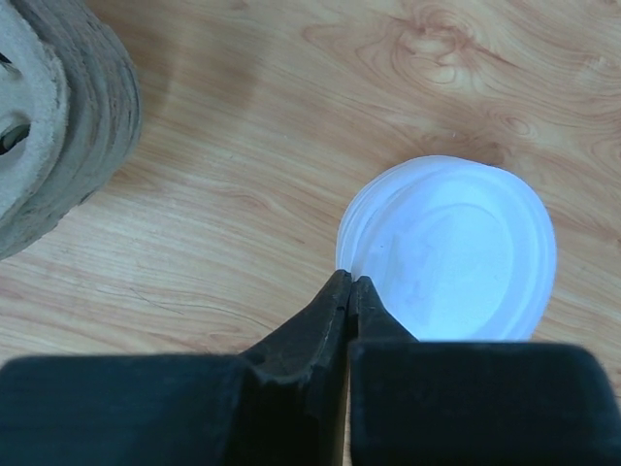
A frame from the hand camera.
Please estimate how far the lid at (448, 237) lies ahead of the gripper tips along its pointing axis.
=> 0.017 meters
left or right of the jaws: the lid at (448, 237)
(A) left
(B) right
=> (B)
